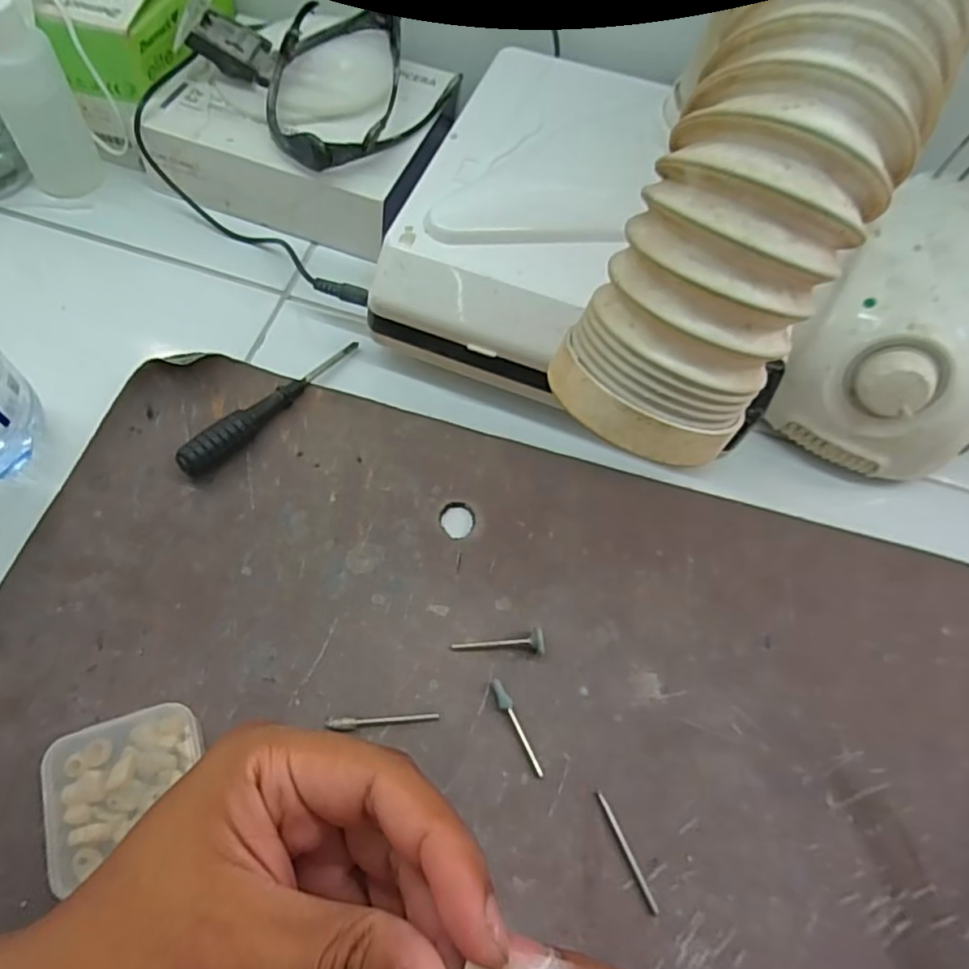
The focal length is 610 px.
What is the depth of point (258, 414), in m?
0.311
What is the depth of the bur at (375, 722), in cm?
25.5
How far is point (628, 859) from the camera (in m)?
0.234
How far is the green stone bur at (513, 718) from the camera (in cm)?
25.5
